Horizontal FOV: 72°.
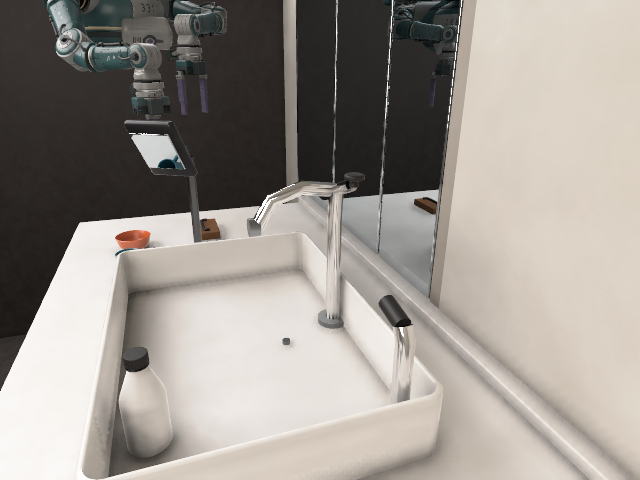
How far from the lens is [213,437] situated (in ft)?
2.206

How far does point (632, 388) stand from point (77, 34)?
1.323 metres

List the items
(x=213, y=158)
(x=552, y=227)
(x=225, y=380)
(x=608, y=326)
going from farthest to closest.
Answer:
(x=213, y=158)
(x=225, y=380)
(x=552, y=227)
(x=608, y=326)

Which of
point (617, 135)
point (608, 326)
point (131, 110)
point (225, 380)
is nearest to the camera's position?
point (617, 135)

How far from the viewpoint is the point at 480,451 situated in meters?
0.652

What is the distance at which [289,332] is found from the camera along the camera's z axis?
36.92 inches

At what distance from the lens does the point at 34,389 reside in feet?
2.519

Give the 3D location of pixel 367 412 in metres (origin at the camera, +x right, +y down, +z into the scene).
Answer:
(0.062, 0.225, 0.573)

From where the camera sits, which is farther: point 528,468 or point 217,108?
point 217,108

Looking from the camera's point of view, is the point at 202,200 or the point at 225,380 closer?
the point at 225,380

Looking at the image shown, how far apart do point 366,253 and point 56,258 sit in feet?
6.239

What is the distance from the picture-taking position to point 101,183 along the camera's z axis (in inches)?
91.03

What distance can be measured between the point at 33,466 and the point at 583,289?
0.816m

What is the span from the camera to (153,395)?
0.612 metres

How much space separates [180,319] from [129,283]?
200 mm

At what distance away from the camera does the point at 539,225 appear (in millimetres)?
684

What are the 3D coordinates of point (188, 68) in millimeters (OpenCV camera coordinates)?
(-373, -487, 1250)

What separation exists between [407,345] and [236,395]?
336mm

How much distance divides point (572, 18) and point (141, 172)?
2.192 metres

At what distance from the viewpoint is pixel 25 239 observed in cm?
228.6

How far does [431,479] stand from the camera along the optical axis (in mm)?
607

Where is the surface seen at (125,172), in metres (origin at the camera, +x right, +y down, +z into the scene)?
(-1.030, -0.357, 2.332)

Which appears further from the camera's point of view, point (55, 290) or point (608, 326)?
point (55, 290)
